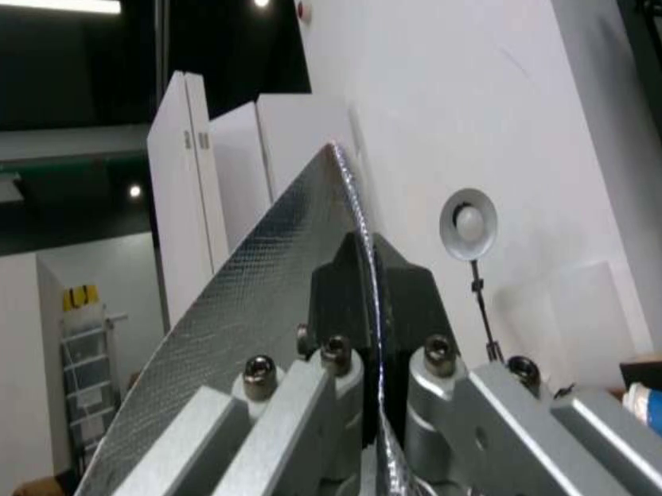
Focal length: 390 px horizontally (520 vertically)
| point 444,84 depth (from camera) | 4ft |
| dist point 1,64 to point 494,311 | 15ft |
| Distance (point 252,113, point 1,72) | 12ft |
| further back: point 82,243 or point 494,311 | point 82,243 |
